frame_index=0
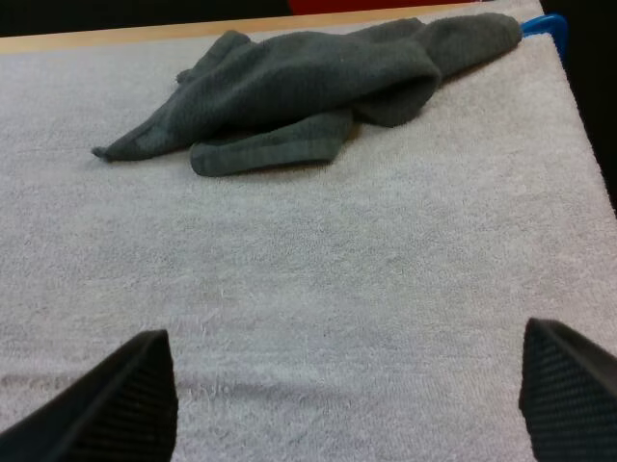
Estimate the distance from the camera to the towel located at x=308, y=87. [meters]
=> 0.494 m
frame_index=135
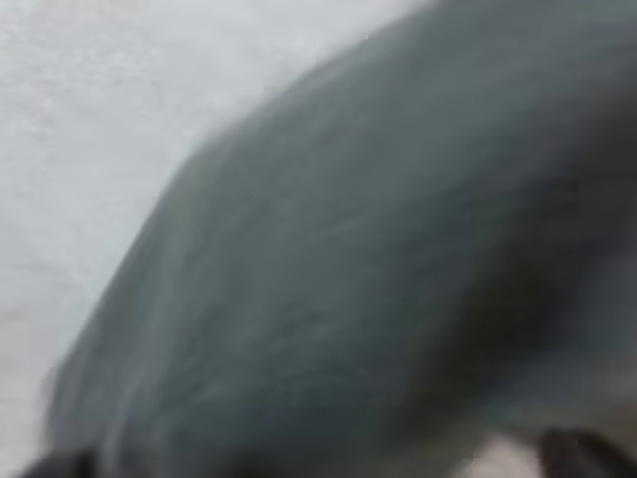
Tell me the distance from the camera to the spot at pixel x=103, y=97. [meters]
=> 0.537 m
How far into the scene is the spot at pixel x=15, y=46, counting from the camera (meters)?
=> 0.573 m
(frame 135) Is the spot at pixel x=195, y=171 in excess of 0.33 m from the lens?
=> Yes
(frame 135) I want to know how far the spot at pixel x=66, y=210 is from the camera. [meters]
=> 0.508 m
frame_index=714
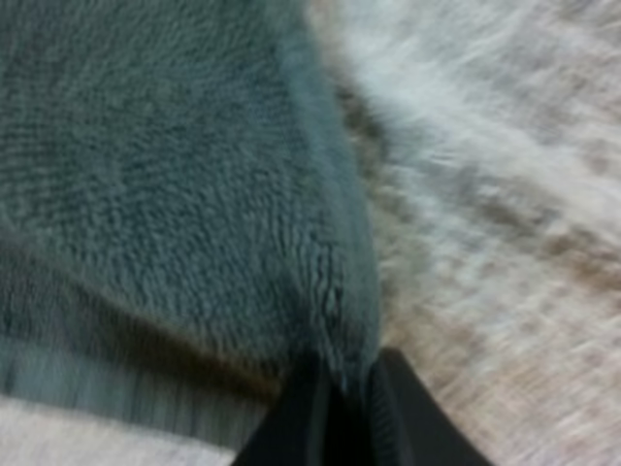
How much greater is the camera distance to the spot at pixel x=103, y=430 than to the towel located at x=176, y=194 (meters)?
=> 0.027 m
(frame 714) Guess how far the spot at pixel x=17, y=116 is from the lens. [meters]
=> 0.134 m
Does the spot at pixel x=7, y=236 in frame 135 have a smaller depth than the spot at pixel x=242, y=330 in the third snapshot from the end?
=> No
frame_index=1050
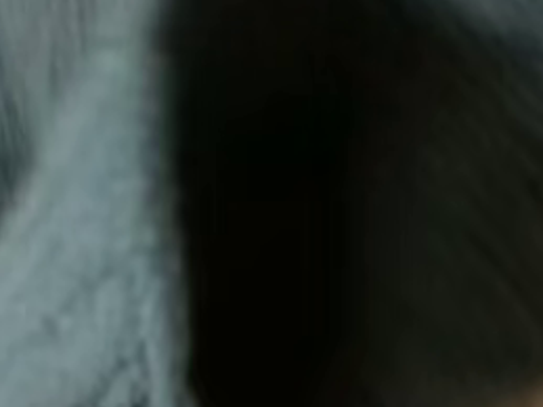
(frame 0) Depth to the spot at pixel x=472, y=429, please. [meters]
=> 0.330 m
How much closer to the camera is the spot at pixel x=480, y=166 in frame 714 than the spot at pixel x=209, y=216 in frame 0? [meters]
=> 0.343 m
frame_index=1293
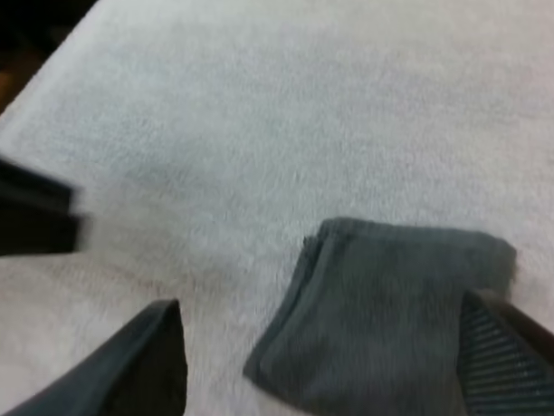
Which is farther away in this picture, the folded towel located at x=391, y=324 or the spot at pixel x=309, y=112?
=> The spot at pixel x=309, y=112
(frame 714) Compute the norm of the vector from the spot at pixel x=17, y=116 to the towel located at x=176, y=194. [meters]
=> 0.040 m
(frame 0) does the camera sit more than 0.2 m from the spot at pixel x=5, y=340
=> Yes
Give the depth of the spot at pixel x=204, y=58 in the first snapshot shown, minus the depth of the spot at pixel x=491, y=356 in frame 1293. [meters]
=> 0.472 m
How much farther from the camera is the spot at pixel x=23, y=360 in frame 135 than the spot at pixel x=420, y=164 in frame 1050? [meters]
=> 0.265 m
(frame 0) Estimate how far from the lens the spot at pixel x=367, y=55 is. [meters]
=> 0.505 m
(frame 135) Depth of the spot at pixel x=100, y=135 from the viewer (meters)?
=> 0.526 m
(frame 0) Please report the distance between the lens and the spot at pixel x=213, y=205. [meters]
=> 0.482 m
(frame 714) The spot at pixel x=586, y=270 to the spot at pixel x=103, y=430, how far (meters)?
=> 0.128 m
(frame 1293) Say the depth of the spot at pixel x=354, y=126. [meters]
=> 0.490 m
